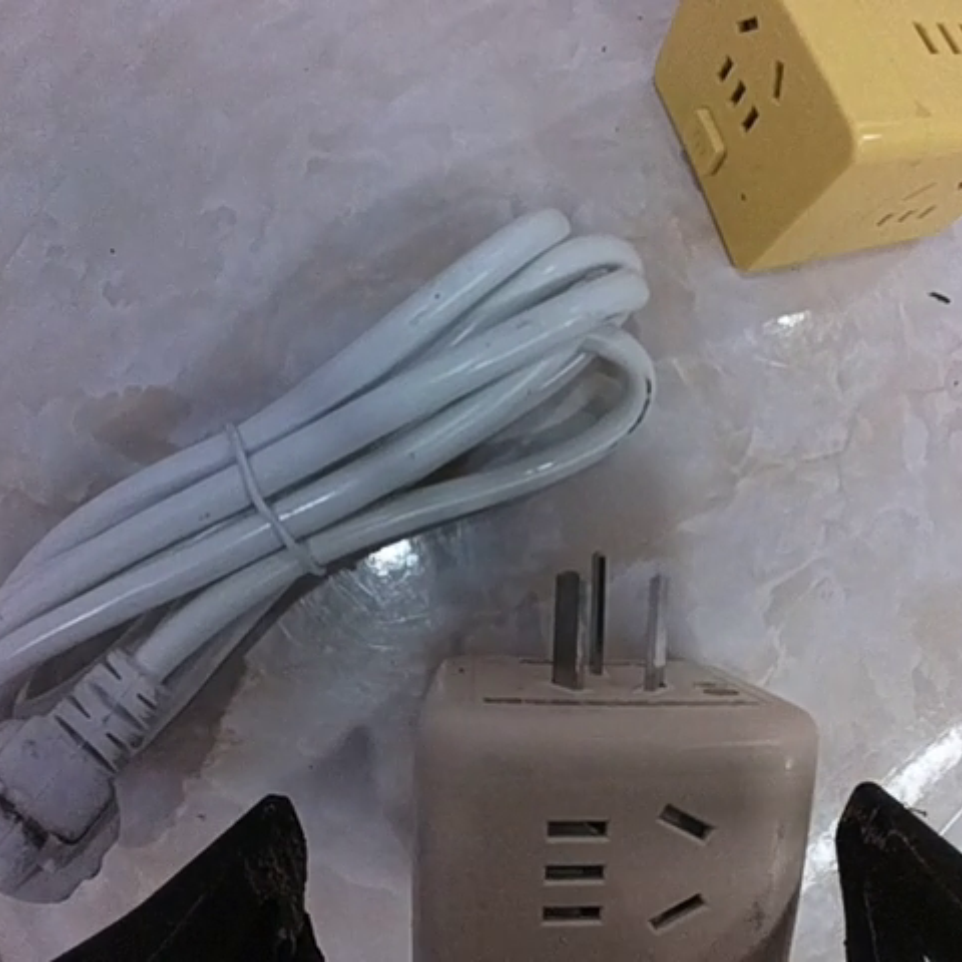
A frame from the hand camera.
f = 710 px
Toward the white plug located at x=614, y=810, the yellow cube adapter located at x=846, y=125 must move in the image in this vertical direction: down.
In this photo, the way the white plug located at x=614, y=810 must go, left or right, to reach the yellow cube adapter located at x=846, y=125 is right.
